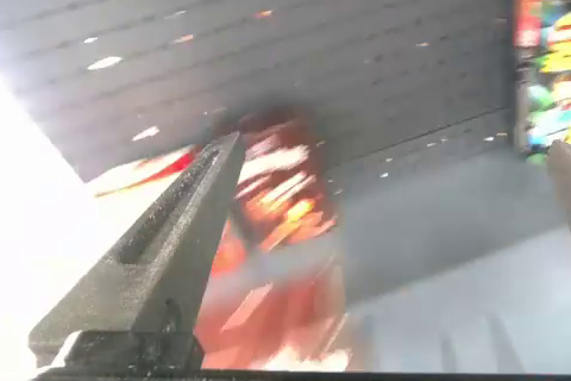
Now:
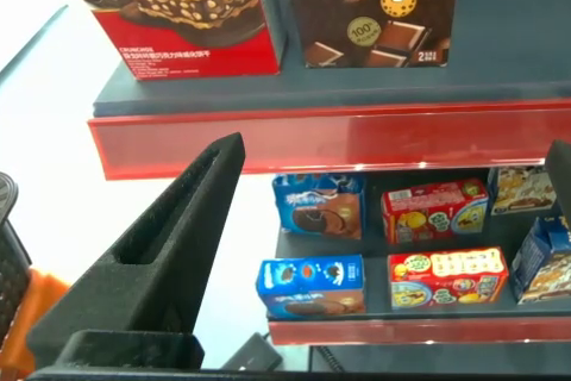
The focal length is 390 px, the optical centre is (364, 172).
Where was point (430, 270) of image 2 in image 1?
out of view
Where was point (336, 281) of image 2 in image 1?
out of view
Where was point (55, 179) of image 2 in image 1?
out of view
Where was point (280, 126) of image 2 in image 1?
out of view
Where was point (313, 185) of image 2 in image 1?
out of view
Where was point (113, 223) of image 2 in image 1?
out of view
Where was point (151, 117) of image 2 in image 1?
out of view
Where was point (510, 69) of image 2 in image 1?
out of view
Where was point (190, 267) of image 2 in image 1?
on the gripper
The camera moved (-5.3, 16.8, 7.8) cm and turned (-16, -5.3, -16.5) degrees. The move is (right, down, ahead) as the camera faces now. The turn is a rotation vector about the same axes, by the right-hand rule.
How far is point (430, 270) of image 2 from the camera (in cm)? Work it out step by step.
Match in image 1: out of view, so can't triangulate
Depth by eye ≈ 48.6 cm
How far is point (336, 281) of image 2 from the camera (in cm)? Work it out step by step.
Match in image 1: out of view, so can't triangulate
Depth by eye ≈ 48.2 cm
